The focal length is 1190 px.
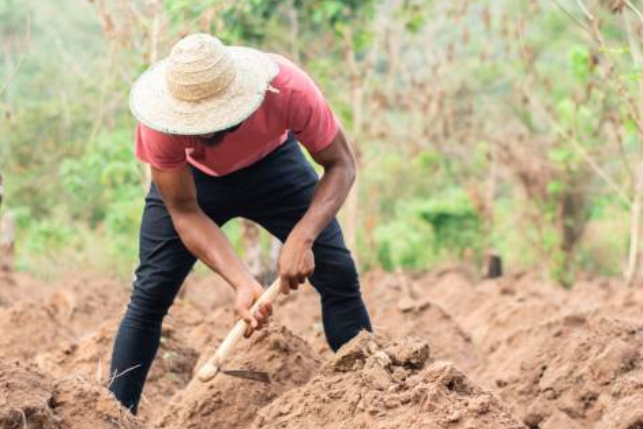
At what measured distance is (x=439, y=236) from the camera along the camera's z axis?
46.9ft

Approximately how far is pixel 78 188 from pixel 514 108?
5.89m

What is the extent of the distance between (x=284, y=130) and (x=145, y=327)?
89cm

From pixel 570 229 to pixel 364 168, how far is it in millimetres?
2475

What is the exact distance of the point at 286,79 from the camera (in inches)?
159

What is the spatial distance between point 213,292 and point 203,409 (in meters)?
6.34

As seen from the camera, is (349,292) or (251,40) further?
(251,40)

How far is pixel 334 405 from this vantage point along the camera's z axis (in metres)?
3.64

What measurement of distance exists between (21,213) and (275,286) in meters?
9.99

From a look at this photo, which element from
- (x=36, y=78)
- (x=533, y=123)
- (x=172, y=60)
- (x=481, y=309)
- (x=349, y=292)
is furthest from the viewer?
(x=36, y=78)

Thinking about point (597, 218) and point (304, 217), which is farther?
point (597, 218)

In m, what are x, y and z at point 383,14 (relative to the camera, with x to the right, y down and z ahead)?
(0.70, -2.27, 13.49)

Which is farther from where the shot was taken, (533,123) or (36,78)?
(36,78)

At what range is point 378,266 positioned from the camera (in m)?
13.5

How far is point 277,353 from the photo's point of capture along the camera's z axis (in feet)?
14.9

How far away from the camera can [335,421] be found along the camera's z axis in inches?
140

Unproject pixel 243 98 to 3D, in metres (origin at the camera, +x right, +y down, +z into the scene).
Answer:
(-0.25, -0.36, 3.75)

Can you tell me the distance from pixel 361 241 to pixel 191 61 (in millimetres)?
10316

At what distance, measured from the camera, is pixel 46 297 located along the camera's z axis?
9.80 m

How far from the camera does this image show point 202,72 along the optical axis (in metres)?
3.71

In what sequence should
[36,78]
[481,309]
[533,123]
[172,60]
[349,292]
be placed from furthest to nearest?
[36,78] → [533,123] → [481,309] → [349,292] → [172,60]

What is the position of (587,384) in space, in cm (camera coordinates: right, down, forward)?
(108, 69, 482)

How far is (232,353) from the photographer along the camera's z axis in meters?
4.73
